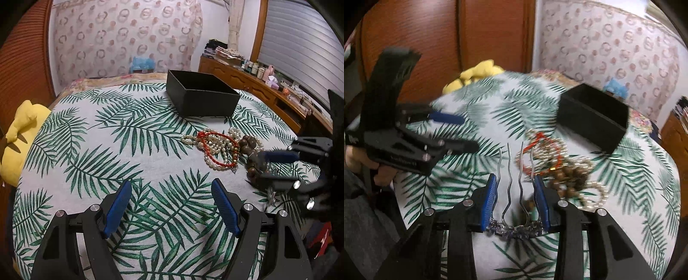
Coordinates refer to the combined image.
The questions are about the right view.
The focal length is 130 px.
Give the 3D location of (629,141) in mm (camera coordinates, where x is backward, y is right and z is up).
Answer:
(-211, 251, 8)

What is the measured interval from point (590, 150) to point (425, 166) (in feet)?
0.74

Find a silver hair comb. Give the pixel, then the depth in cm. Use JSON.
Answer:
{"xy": [515, 230], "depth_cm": 11.6}

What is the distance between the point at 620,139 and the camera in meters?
0.16

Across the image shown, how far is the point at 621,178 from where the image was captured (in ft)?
0.51

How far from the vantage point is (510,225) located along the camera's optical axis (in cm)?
12.4

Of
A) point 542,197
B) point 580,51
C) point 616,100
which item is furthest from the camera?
point 580,51

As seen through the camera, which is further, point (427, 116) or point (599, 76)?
point (599, 76)

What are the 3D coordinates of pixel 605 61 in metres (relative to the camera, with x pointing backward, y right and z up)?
(-1.286, 1.289, 1.212)

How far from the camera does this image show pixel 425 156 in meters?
0.09

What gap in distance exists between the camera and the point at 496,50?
0.91 meters

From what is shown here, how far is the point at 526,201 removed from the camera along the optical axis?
144mm

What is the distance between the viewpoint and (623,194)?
0.450 ft

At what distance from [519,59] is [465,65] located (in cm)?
63.2

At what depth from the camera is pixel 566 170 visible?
15.0 cm

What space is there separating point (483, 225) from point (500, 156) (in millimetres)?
130

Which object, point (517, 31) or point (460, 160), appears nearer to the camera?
point (460, 160)

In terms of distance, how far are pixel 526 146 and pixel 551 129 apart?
0.06 metres
